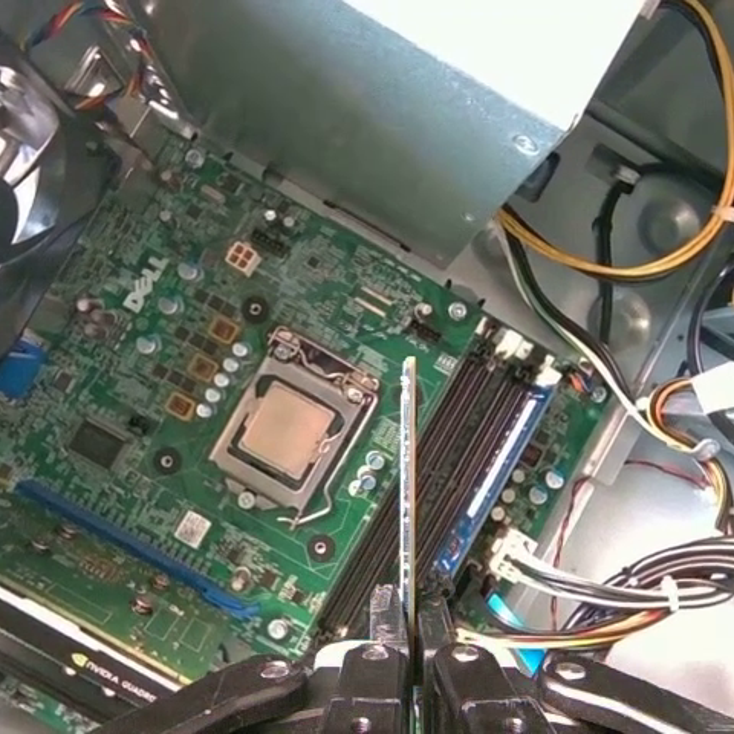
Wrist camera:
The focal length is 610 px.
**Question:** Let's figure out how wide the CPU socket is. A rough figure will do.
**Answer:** 2 inches.

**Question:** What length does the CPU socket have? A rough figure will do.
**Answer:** 3 inches.

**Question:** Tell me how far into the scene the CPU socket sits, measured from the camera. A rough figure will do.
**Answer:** 10 inches.

